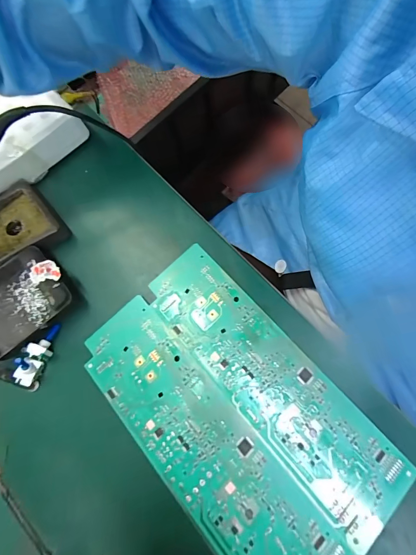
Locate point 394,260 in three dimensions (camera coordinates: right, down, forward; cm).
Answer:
(14.7, -1.6, 22.9)

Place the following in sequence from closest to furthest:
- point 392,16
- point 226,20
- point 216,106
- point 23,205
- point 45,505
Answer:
point 392,16
point 226,20
point 45,505
point 23,205
point 216,106

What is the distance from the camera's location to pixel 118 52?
0.274 metres

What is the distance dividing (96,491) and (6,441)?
9.5 centimetres

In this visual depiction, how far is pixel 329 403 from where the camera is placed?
307 mm

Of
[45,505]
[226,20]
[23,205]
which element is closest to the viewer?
[226,20]

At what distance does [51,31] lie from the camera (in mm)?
245

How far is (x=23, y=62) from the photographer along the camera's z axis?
252mm

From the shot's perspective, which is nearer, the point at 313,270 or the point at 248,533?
the point at 248,533

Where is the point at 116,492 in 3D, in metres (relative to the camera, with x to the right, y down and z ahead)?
(-0.078, 0.187, 0.343)

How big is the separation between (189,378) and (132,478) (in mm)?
107

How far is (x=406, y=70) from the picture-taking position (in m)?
0.144

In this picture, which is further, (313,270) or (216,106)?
(216,106)

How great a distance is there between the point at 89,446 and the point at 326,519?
0.734 feet

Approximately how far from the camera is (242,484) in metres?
0.307

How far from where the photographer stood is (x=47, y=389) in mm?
356

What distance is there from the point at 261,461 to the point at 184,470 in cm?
6.8

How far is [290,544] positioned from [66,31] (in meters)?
0.467

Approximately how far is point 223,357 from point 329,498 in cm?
14.2

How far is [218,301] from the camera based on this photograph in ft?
1.116

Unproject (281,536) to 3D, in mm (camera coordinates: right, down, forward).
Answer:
(65, 202, 296)

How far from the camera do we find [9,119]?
0.246 metres

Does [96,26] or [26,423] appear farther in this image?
[26,423]
